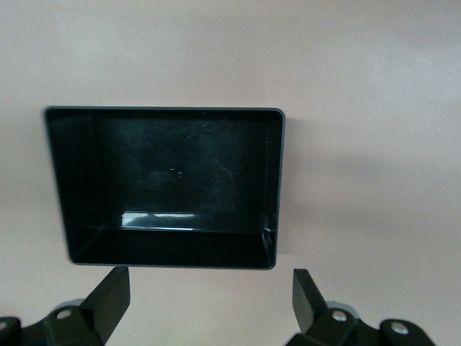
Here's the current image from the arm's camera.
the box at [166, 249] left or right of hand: left
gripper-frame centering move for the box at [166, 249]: 95 mm to the left, then 99 mm down
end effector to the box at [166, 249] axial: 290 mm
